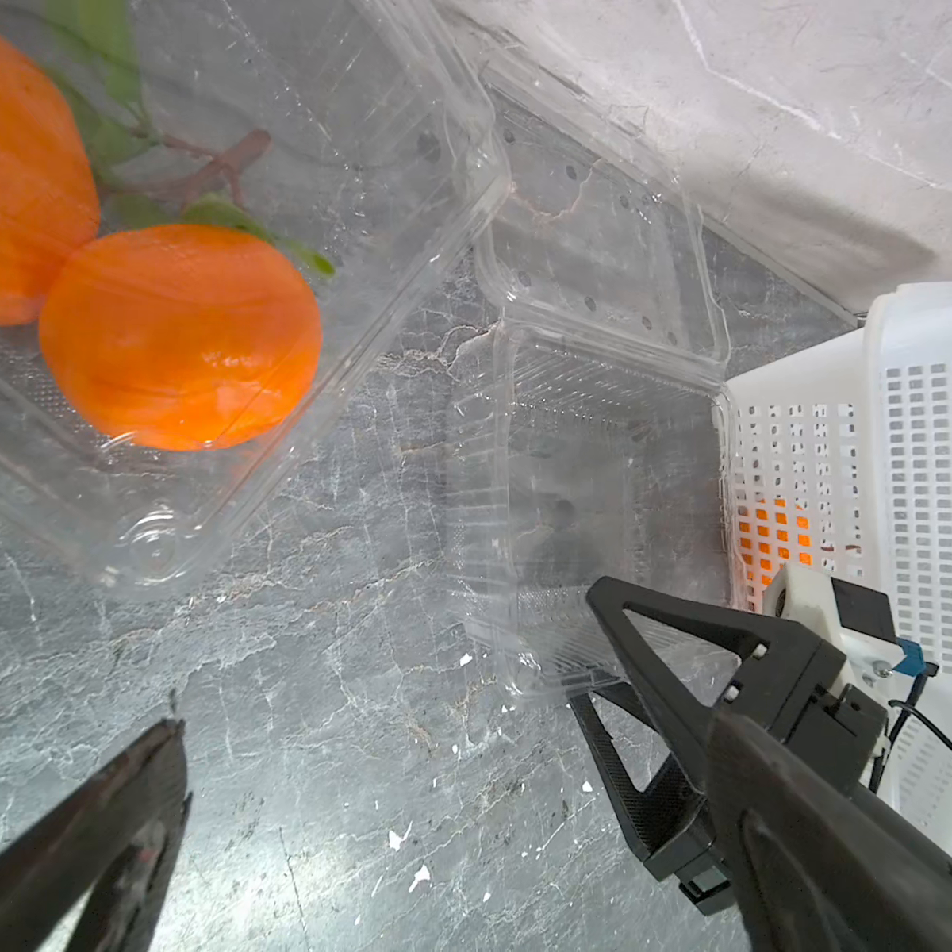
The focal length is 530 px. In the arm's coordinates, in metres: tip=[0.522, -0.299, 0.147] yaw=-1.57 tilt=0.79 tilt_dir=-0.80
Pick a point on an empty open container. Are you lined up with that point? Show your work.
Empty open container: at (599, 462)
Where the gripper would land if lowered straight down: (251, 618)
Offset right in the picture ≈ 0.190 m
Offset up in the picture ≈ 0.058 m
Picture right, in the arm's axes = (cos(yaw), sin(yaw)) = (cos(-1.57), sin(-1.57)) = (0.001, -1.000)
Picture up, in the arm's axes = (-sin(yaw), cos(yaw)) = (1.000, 0.001)
Move = offset right · picture right + offset up · picture up = 0.190 · (0.001, -1.000) + 0.058 · (1.000, 0.001) = (0.058, -0.190) m
Goal = tip + move = (0.522, -0.299) + (0.058, -0.190) = (0.580, -0.489) m
Length of the move = √(0.058² + (-0.190)²) = 0.199 m
Lined up (within 0.02 m)? 0.199 ≥ 0.02, so no
